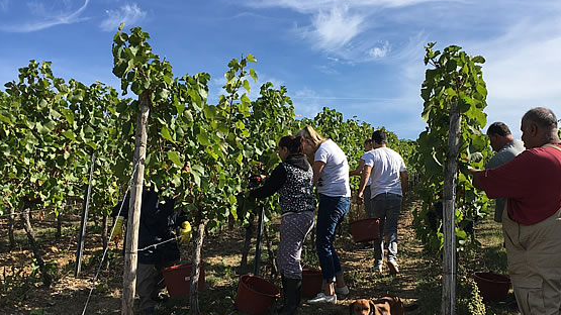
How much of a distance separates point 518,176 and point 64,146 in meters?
5.92

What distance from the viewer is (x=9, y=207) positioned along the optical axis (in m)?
6.53

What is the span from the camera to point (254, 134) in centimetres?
541

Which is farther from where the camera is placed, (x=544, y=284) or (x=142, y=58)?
(x=142, y=58)

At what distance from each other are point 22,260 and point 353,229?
20.9ft

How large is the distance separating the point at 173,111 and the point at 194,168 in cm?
60

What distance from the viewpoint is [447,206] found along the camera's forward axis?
306 cm

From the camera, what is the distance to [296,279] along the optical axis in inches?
161

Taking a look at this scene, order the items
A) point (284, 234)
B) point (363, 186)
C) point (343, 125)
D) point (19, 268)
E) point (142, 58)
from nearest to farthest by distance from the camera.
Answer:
1. point (142, 58)
2. point (284, 234)
3. point (363, 186)
4. point (19, 268)
5. point (343, 125)

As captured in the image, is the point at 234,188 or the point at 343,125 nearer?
the point at 234,188

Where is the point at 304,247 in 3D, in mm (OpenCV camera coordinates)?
(471, 1750, 7644)

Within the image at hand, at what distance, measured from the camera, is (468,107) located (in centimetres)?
305

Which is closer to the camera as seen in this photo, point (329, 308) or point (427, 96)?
point (427, 96)

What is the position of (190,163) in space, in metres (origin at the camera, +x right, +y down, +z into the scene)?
(-0.86, 0.05, 3.83)

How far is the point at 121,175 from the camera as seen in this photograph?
344cm

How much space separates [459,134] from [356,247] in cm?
532

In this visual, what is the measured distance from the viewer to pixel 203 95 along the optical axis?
149 inches

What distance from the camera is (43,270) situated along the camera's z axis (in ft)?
19.7

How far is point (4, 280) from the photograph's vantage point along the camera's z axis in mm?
5844

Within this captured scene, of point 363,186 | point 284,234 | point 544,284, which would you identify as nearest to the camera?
point 544,284

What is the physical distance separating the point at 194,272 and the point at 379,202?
2.76 metres

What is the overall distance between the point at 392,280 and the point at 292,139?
8.88 feet

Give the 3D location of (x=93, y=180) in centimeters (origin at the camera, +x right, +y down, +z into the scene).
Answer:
(-337, 41, 729)
